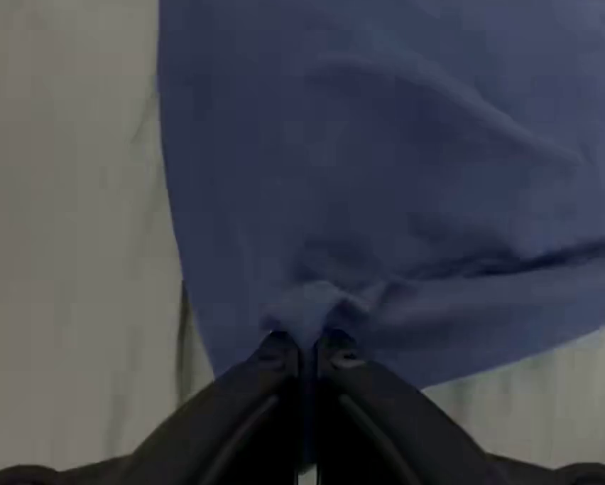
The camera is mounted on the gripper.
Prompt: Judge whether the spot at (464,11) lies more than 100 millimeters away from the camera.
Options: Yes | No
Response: Yes

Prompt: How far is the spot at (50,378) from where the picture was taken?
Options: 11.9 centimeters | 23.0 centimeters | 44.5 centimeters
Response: 11.9 centimeters

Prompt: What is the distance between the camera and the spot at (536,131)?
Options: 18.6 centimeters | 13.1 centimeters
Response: 18.6 centimeters

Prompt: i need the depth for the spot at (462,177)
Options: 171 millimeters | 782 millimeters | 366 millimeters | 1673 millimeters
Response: 171 millimeters

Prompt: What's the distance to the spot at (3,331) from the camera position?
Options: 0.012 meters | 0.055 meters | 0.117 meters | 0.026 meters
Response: 0.117 meters

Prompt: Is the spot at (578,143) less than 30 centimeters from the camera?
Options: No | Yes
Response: Yes

